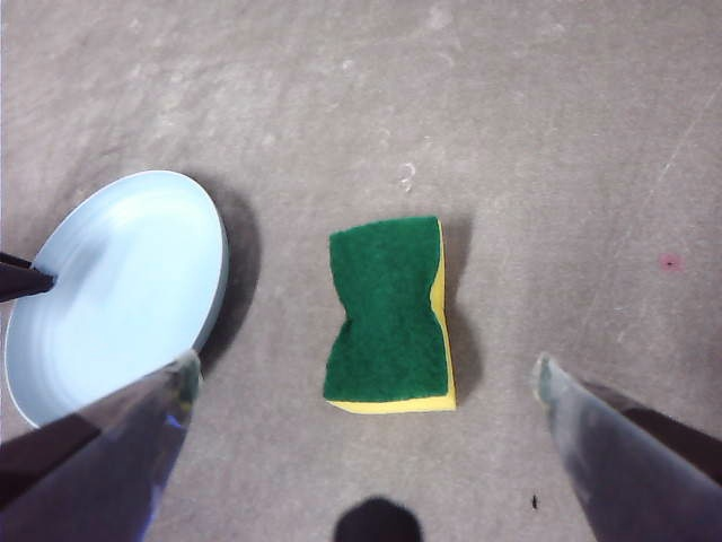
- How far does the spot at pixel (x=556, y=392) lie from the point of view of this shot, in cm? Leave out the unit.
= 12.0
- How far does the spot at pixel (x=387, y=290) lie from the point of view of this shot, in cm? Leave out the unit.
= 27.1
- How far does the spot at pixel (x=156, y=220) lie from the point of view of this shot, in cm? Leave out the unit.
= 40.6
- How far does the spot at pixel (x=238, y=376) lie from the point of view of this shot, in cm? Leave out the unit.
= 32.7
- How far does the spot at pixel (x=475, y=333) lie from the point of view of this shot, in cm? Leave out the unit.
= 27.8
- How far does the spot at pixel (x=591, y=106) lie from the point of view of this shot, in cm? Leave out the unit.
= 30.3
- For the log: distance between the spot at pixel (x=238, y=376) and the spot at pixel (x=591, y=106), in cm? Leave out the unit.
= 27.3
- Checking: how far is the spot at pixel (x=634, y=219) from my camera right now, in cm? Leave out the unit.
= 26.8
